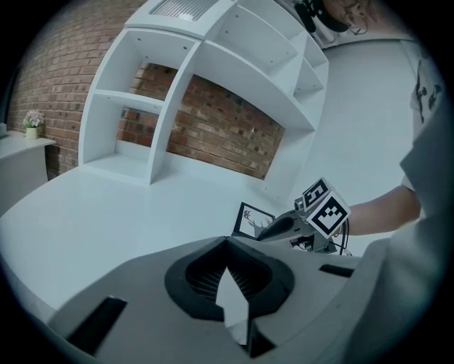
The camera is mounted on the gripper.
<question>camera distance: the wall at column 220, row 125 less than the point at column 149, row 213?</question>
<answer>no</answer>
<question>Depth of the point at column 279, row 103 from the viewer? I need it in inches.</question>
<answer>17.3</answer>
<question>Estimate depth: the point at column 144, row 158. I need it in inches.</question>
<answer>17.9</answer>
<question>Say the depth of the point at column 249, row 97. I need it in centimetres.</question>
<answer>49.2</answer>
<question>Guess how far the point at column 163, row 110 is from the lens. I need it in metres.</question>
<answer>0.247</answer>
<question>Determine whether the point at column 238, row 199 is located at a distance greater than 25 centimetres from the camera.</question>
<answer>yes</answer>
